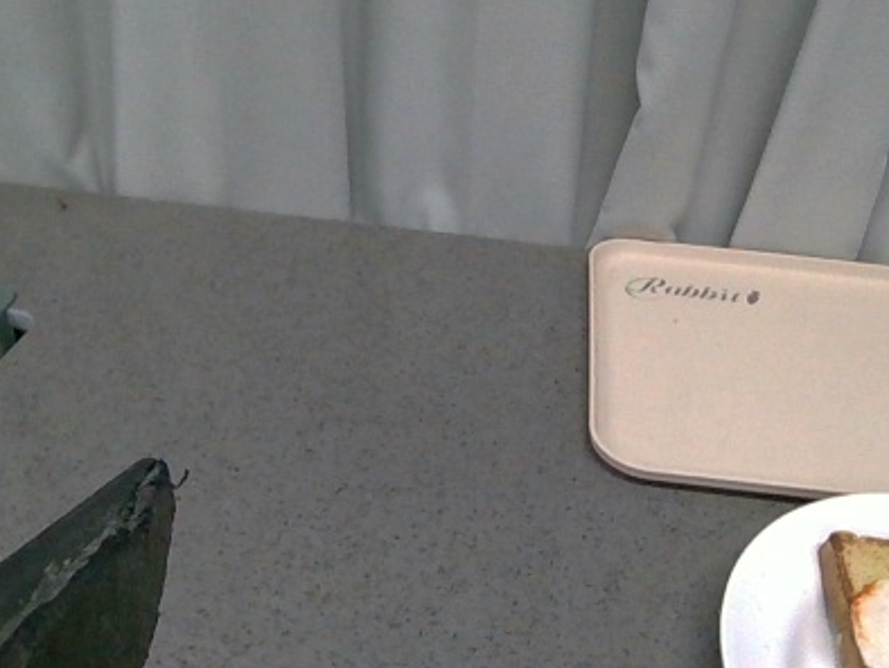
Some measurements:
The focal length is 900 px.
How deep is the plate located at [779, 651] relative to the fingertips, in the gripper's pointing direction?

About 185 millimetres along the axis.

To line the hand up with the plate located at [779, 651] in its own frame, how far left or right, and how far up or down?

Go 129 millimetres to the right and 246 millimetres down.

